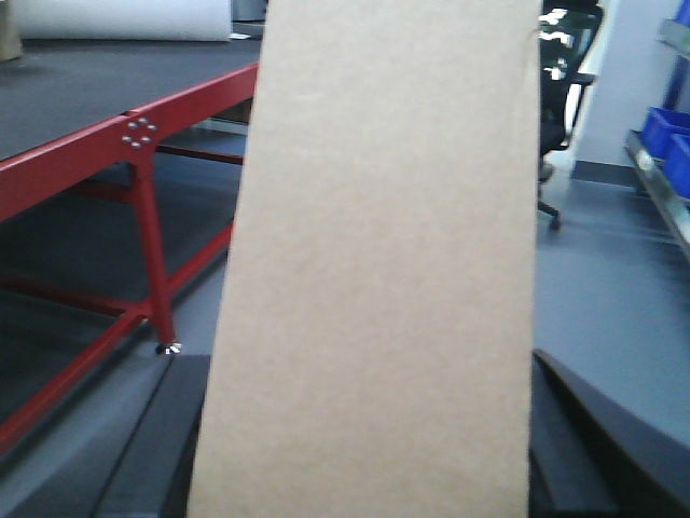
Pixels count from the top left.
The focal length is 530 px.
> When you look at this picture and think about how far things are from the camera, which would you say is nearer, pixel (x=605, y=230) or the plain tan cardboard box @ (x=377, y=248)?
The plain tan cardboard box @ (x=377, y=248)
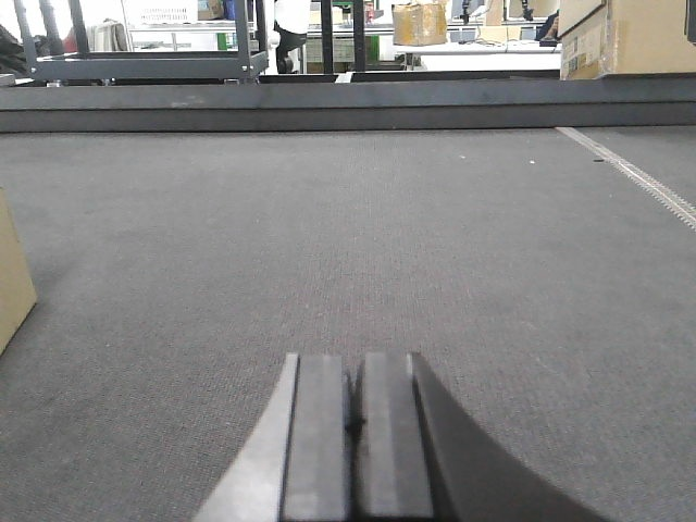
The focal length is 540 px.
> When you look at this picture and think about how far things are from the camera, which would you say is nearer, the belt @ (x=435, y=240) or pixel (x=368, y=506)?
Pixel (x=368, y=506)
